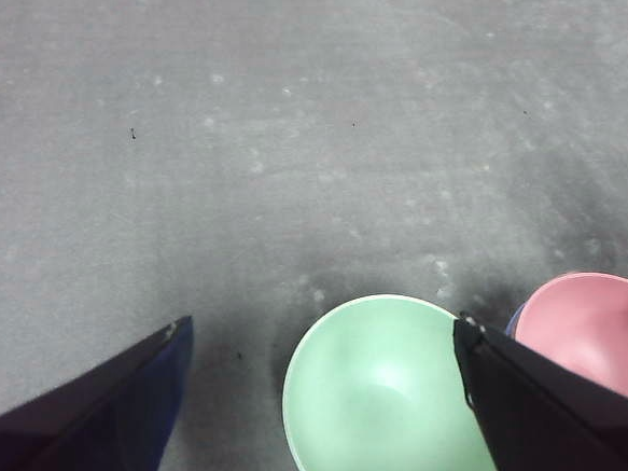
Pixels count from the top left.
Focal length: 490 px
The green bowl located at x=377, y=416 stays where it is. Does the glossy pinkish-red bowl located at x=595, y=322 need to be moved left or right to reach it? Left.
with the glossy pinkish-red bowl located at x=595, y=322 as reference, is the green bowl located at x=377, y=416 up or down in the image Down.
